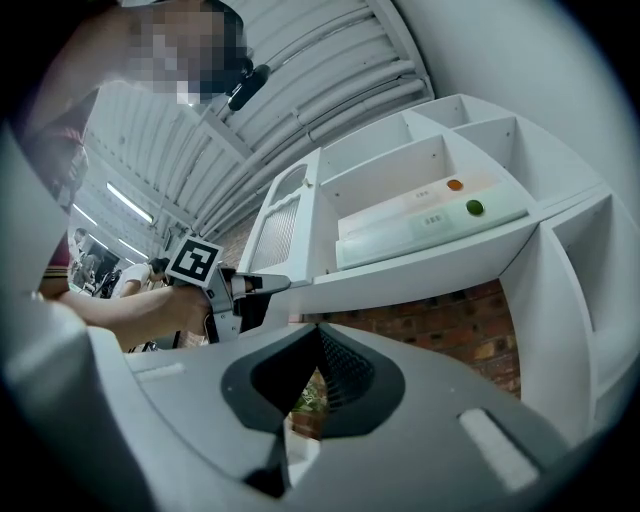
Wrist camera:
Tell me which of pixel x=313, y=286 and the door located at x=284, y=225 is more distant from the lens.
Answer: The door located at x=284, y=225.
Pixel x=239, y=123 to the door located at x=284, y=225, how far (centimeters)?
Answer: 166.6cm.
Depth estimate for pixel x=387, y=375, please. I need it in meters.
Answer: 0.050m.
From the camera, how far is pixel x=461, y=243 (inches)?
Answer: 6.4in.
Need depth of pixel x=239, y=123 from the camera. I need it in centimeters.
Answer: 118.6cm.
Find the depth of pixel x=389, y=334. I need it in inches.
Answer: 16.2in.
